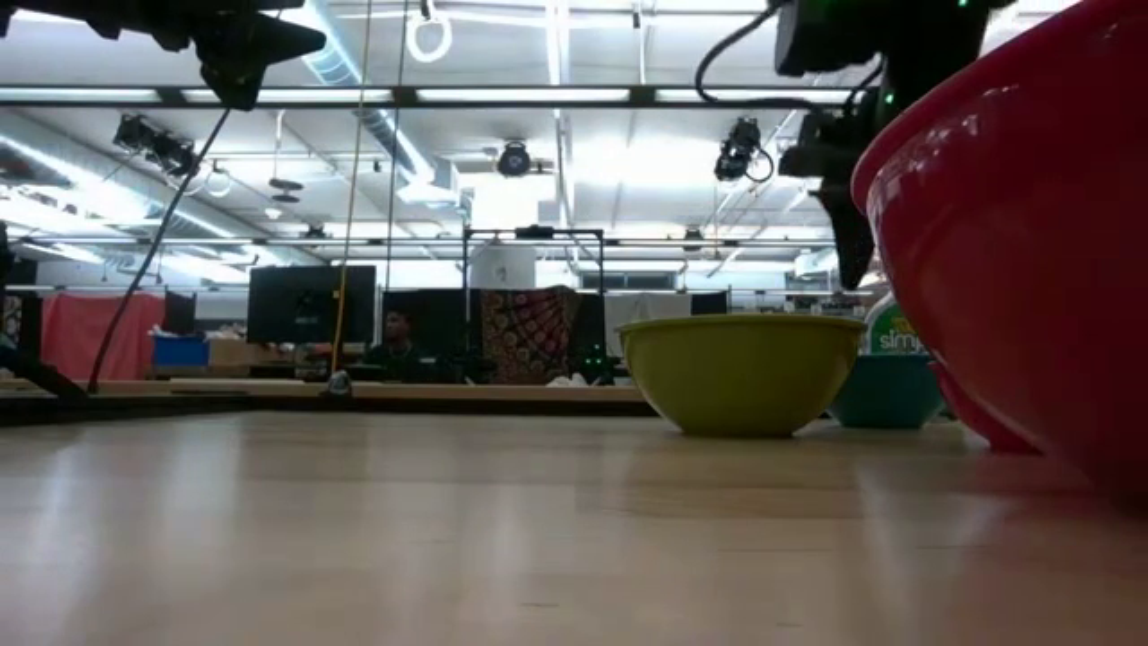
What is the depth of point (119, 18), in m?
0.382
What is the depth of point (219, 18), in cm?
42.2
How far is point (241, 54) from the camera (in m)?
0.415
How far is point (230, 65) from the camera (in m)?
0.417
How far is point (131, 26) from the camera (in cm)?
38.8
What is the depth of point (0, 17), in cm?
38.9
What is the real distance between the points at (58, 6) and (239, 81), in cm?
10.6
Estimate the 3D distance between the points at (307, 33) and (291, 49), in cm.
1.7
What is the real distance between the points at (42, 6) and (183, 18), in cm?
8.6
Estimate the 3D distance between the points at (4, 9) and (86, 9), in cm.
6.7
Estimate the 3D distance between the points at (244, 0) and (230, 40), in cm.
6.7
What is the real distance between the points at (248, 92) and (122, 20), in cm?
9.8
